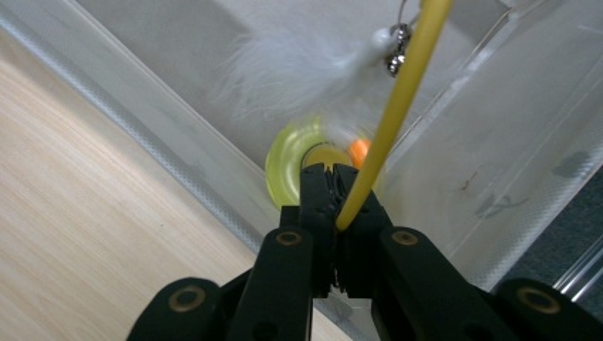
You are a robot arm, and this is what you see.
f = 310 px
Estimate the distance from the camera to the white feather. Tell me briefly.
Looks like 0.291 metres.
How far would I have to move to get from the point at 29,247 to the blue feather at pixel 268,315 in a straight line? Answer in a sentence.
I can't find the blue feather in this picture.
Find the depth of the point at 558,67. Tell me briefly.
Looks like 0.161 metres.
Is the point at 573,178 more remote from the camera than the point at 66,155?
No.
